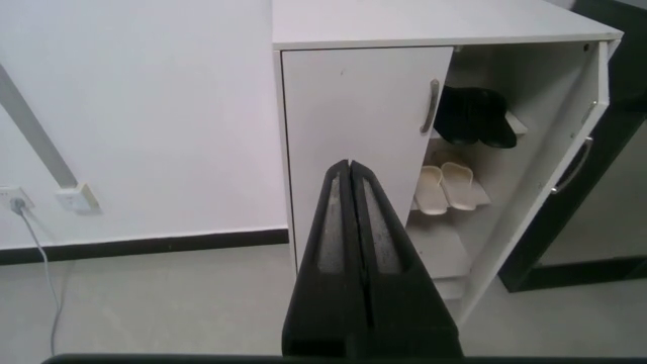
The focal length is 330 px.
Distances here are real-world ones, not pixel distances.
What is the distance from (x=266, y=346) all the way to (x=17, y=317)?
2.346ft

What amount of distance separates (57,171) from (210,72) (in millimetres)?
484

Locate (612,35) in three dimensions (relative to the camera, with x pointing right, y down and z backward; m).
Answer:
(0.419, -0.217, -0.480)

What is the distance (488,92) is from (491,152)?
150 mm

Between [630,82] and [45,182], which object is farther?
[45,182]

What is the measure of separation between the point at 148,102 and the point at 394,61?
0.575 metres

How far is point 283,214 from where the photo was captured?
1.047 m

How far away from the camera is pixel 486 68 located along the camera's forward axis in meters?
0.796

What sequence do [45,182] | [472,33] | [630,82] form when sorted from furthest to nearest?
1. [45,182]
2. [630,82]
3. [472,33]

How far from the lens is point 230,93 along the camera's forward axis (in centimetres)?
75.9

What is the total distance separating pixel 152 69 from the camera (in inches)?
27.74

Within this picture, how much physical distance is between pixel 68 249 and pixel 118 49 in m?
0.711

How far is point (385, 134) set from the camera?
1.776 feet

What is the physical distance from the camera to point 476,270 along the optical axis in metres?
0.887

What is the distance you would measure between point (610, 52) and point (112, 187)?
1.099 metres

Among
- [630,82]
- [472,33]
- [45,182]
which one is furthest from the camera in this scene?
[45,182]

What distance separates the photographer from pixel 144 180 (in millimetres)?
896

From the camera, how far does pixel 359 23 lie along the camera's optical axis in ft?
1.567

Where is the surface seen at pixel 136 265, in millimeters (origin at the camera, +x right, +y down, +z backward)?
(-590, 253, -1056)

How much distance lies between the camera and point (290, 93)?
1.524 feet

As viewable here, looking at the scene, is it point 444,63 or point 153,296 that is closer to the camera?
point 444,63

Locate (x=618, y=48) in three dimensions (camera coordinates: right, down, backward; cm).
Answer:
(56.8, -26.5, -63.6)
